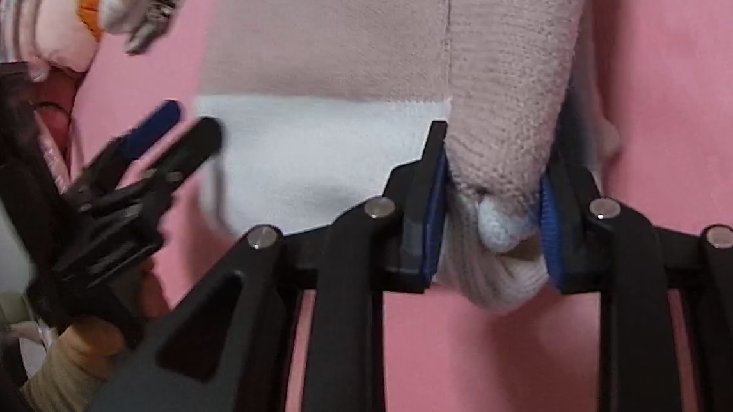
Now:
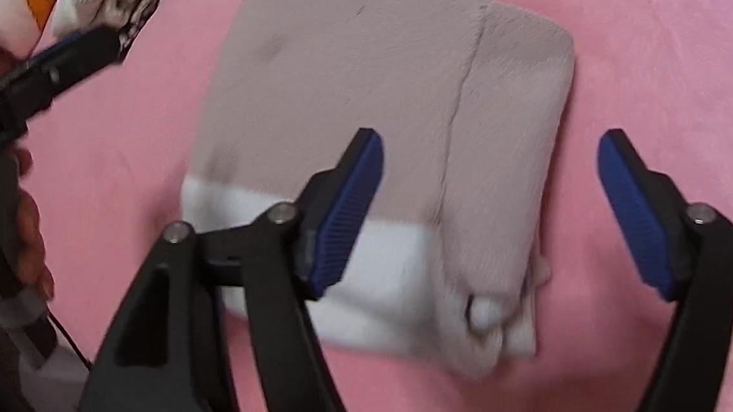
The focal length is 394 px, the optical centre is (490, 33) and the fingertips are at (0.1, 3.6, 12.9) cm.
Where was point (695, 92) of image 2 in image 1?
out of view
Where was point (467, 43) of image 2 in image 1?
out of view
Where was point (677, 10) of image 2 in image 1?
out of view
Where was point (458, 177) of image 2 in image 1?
[465, 17]
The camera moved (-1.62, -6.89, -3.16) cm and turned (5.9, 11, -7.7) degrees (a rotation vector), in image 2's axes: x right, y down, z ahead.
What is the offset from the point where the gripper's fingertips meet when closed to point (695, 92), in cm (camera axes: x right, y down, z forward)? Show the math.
Same point in image 1: out of view, so can't triangulate
Depth by eye ~ 22.2 cm
Right of the camera ~ 12.9 cm
Down from the camera ~ 3.8 cm
Offset = (right, down, depth) - fingertips = (12.9, 3.8, 22.2) - (0.1, 3.6, 12.9) = (12.8, 0.2, 9.3) cm
Between the fingers? no
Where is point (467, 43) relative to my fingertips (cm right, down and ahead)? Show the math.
Same point in image 1: out of view, so can't triangulate
Depth by eye ~ 22.3 cm
Right of the camera = (x - centre x) * depth / focal length = (467 - 490) * 22.3 / 394 = -1.3 cm
Down from the camera = (y - centre y) * depth / focal length = (43 - 33) * 22.3 / 394 = 0.6 cm
Offset = (right, down, depth) - fingertips = (-1.3, 0.6, 22.3) - (0.1, 3.6, 12.9) = (-1.4, -3.0, 9.4) cm
Between the fingers? no
